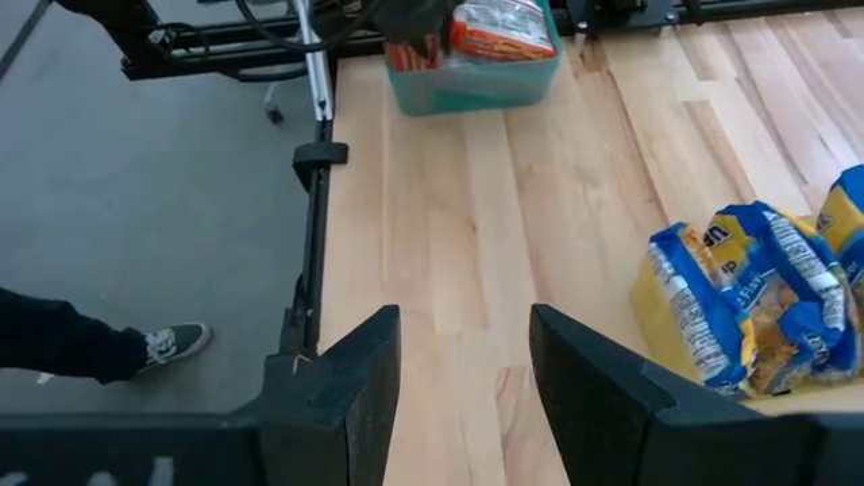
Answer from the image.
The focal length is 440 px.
To line the gripper up with the orange Maruchan noodle packet located at (x=500, y=31) in its own frame, it must move 103 millimeters up.
The lateral shift required before the jaws line up with the orange Maruchan noodle packet located at (x=500, y=31) is 60 millimeters to the right.
Along the tool axis, the barcode located at (x=802, y=257) sits beyond the tool tip by 150 millimeters.
Along where the gripper points, the separation between its tips and the orange Maruchan noodle packet located at (x=500, y=31) is 379 millimeters.
